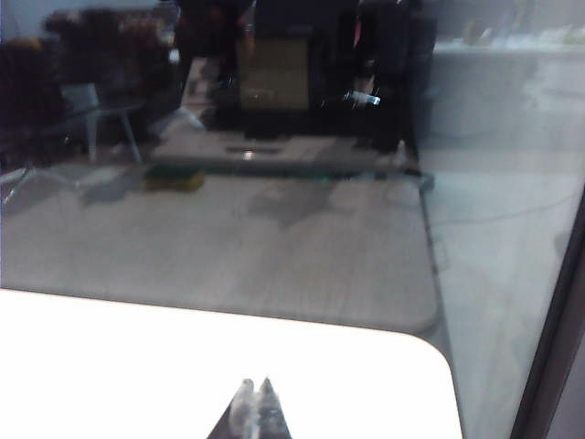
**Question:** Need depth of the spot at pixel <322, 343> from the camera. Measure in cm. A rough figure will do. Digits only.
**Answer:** 45

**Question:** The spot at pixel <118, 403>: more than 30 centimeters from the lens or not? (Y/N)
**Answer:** Y.

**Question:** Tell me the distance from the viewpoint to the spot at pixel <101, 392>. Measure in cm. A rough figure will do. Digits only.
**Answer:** 40

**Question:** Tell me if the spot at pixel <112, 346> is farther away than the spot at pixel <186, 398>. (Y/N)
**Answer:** Y.

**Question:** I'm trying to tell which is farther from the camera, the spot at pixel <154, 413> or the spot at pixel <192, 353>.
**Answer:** spot at pixel <192, 353>

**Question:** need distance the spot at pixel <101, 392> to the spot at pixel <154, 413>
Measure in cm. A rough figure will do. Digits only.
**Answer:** 6

